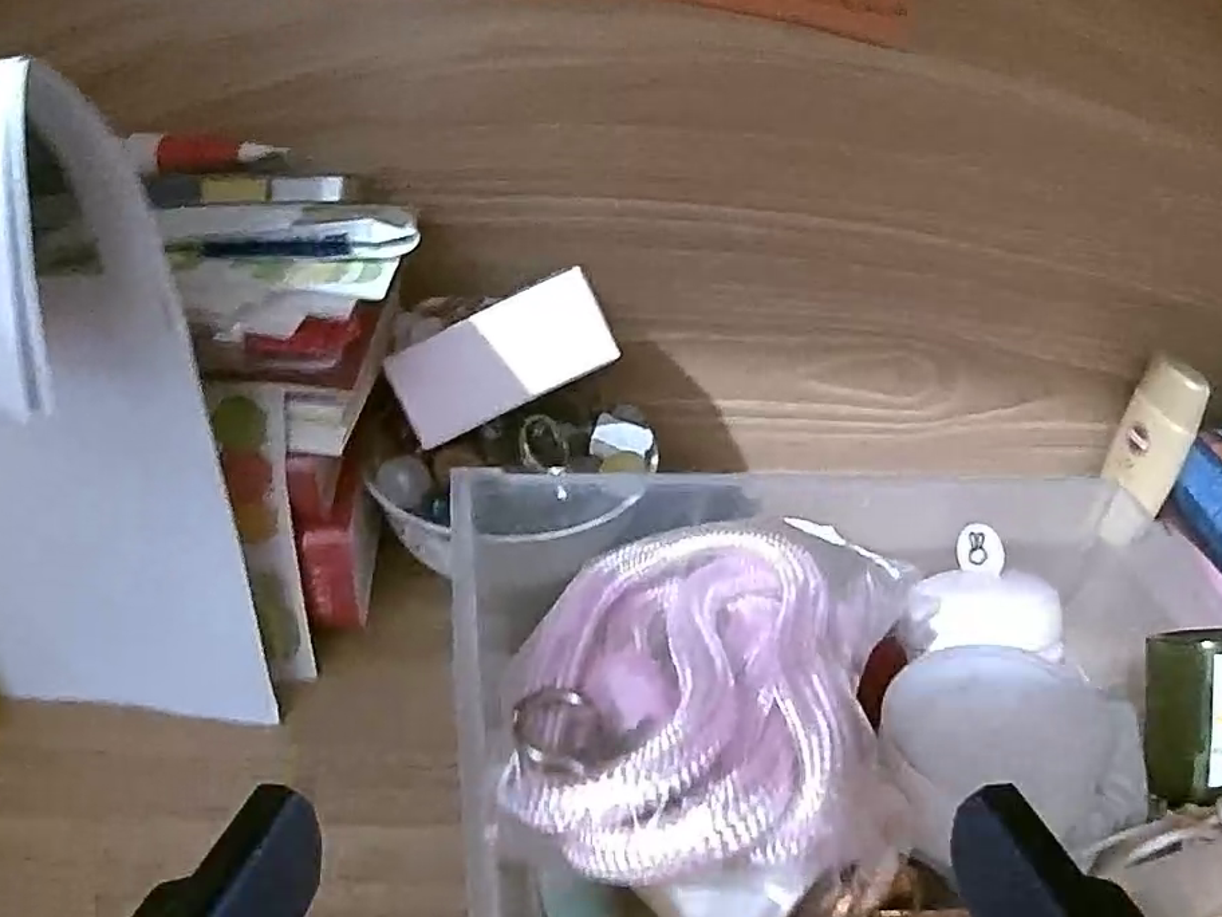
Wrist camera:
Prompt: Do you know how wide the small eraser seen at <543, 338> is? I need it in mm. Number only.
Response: 32

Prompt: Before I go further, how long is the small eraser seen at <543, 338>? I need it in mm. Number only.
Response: 70

